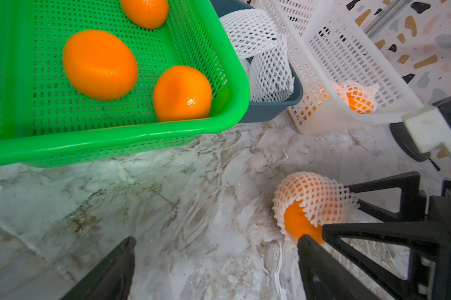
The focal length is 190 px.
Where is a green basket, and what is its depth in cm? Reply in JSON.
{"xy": [23, 118], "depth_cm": 19.5}
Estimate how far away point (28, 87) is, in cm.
21.1
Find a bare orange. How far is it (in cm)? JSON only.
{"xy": [182, 88], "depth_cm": 20.2}
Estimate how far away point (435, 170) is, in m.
0.473
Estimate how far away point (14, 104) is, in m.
0.196
